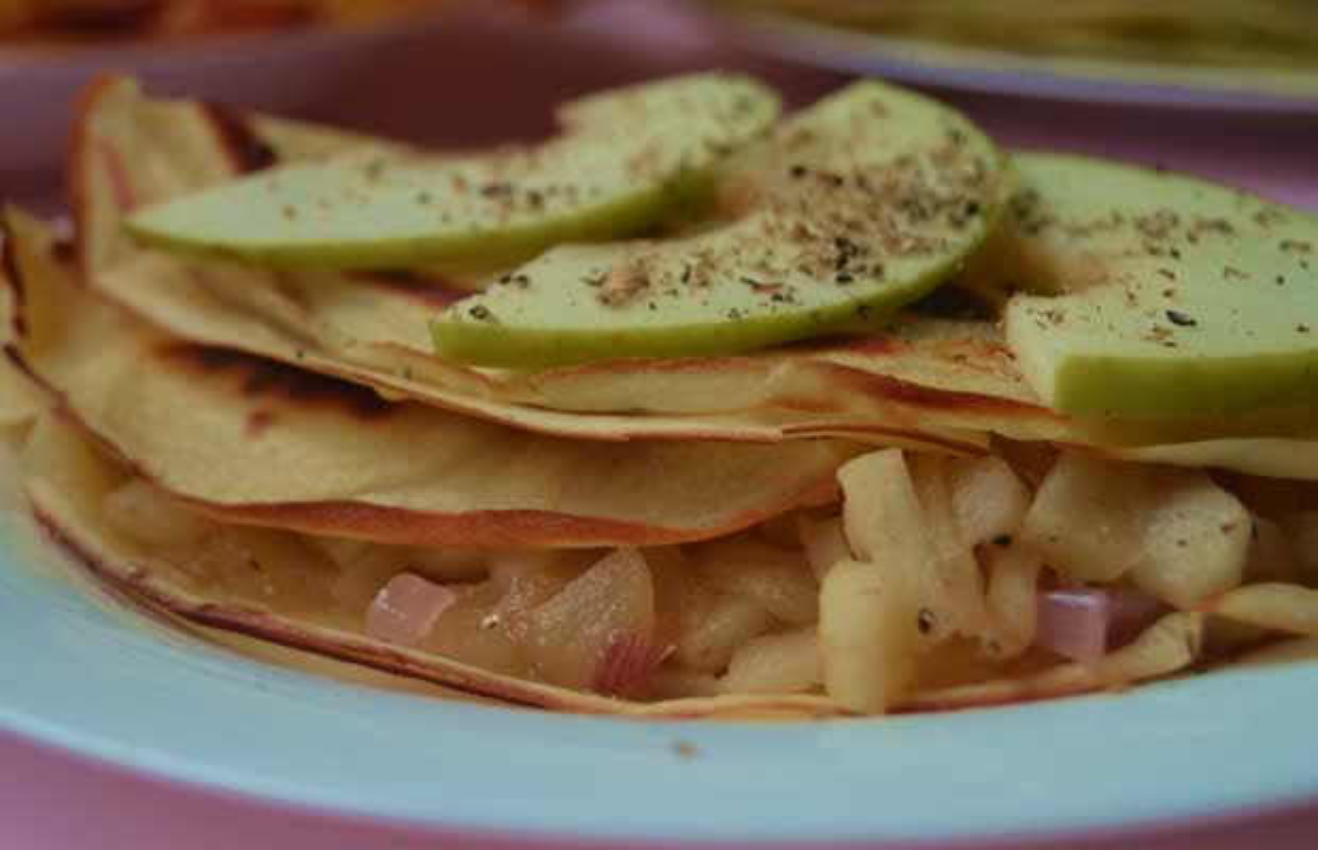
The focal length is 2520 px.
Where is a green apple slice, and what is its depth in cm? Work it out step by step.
Position in the image: (479, 190)
Edges: (134, 234), (772, 120)
Size in the image = √((772 - 134)² + (234 - 120)²) = 648 px
True size ≈ 7.0 cm
Distance from the camera = focal length · true size / size in the image = 2520 · 7.0 / 648 = 27.2 cm
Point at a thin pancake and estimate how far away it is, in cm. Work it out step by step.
Position in the image: (324, 632)
Edges: (37, 515), (1280, 621)
Size in the image = √((1280 - 37)² + (621 - 515)²) = 1248 px
True size ≈ 11.5 cm
Distance from the camera = focal length · true size / size in the image = 2520 · 11.5 / 1248 = 23.2 cm
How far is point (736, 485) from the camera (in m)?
0.231
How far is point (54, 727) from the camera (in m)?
0.199
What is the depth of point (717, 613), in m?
0.232
